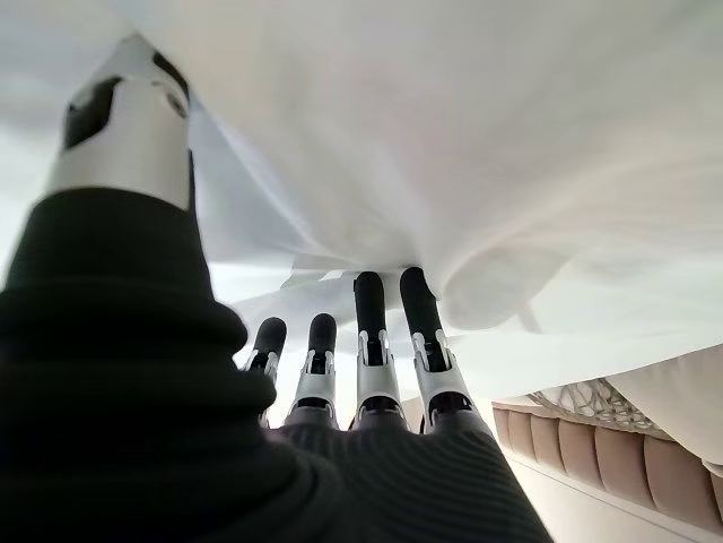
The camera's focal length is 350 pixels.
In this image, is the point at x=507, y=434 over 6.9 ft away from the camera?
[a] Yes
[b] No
[b]
